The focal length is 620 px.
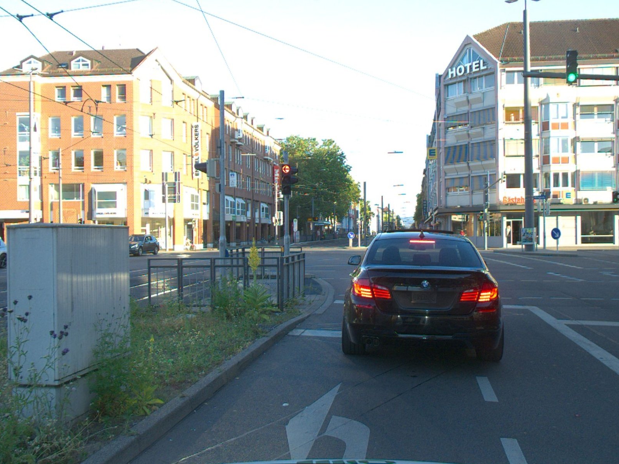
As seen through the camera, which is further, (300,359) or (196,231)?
(196,231)

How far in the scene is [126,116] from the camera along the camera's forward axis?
62.6 metres

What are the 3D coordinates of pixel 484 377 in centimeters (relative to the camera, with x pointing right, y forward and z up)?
(185, 658, -146)

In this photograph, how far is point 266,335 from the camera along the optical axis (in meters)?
8.45

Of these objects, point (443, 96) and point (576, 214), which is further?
point (443, 96)

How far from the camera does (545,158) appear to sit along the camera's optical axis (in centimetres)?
5796

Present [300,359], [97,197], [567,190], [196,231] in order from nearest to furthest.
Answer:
[300,359] → [567,190] → [97,197] → [196,231]

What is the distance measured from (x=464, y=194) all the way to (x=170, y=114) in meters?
31.0

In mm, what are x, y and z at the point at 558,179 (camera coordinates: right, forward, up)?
(23263, 58203, 4659)

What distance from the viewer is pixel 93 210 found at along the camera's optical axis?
63076 millimetres

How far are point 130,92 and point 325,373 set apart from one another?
6060 centimetres

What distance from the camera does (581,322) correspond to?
10559 mm

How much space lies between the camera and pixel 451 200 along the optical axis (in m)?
62.7

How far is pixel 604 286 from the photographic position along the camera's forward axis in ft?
57.0

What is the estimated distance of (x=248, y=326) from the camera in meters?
8.64

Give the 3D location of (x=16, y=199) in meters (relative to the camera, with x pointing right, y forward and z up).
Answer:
(-29.29, 62.55, 3.11)

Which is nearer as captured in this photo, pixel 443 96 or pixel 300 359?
pixel 300 359

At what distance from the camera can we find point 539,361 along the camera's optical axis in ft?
24.4

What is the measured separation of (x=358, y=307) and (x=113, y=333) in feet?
8.59

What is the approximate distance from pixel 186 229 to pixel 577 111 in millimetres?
44908

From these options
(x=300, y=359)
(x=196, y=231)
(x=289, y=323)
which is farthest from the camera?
(x=196, y=231)

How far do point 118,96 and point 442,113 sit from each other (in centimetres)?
3283

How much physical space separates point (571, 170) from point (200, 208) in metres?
39.7
